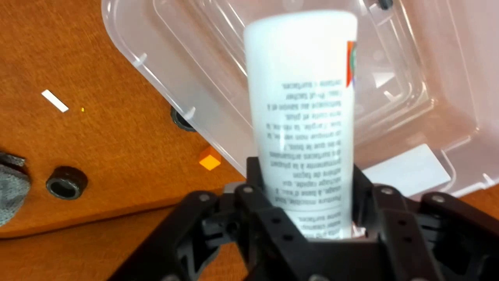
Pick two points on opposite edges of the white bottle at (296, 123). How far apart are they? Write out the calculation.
True size ≈ 4.7 cm
Endpoints: (252, 122), (353, 125)
Apparent size = √((353 - 252)² + (125 - 122)²) = 101 px
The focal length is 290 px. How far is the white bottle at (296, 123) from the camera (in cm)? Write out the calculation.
Depth = focal length · true size / apparent size = 290 · 4.7 / 101 = 13.5 cm
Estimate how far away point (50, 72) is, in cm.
41.8
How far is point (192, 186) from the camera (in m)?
0.562
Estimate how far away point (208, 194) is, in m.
0.118
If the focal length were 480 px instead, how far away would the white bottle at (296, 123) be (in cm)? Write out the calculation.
Depth = focal length · true size / apparent size = 480 · 4.7 / 101 = 22.3 cm
